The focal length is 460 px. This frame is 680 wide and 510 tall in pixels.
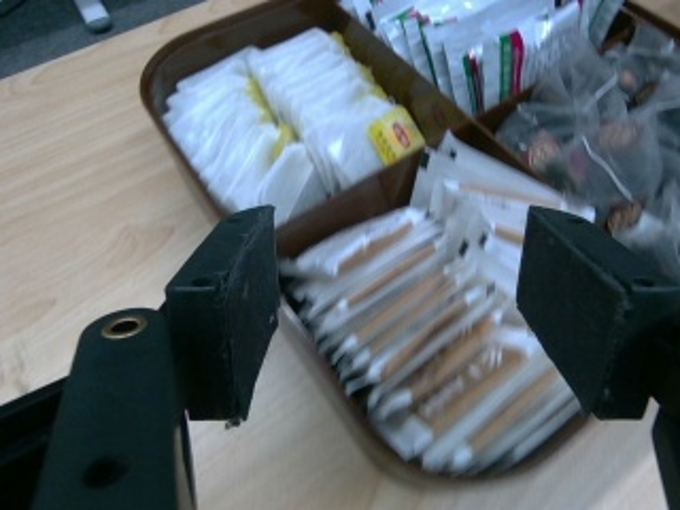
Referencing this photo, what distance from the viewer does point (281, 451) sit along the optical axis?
0.652 feet

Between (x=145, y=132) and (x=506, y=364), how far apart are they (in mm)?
257

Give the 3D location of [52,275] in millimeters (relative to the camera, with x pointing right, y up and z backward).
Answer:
(-150, -11, -249)

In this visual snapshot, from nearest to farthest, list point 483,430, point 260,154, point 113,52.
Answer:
point 483,430
point 260,154
point 113,52

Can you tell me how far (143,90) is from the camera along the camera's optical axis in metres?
0.227

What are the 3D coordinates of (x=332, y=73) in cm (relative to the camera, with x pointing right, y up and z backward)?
(-0.4, 10.1, -25.8)

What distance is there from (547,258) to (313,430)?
0.469ft

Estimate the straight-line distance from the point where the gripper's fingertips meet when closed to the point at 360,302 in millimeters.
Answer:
66

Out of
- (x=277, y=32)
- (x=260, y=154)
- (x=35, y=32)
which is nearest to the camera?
(x=260, y=154)

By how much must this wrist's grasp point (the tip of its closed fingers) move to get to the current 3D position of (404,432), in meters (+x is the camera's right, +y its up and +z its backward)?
(0.004, -0.055, -0.036)

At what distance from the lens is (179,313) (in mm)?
76

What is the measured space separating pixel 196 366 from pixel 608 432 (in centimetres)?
19.2

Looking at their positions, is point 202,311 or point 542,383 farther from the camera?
point 542,383

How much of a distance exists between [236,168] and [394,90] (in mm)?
102

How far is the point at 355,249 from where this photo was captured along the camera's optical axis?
186 millimetres

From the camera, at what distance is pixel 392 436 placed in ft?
0.475

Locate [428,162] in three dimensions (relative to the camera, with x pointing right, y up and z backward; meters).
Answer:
(0.041, 0.043, -0.212)

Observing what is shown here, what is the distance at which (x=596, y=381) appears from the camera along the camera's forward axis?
7.9 centimetres

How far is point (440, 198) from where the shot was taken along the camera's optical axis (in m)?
0.205

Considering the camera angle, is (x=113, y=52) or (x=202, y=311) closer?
(x=202, y=311)

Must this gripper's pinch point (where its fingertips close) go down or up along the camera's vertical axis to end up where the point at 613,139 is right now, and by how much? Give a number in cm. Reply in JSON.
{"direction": "up", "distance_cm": 5.3}

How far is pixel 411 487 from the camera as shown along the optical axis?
0.188m

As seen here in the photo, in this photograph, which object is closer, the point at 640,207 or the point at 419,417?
the point at 419,417

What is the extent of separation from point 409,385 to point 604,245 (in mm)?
91

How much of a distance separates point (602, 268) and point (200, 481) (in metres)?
0.181

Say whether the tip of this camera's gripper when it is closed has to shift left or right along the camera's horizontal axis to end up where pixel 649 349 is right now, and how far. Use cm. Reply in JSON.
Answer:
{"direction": "right", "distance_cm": 3.5}

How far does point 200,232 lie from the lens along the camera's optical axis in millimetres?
258
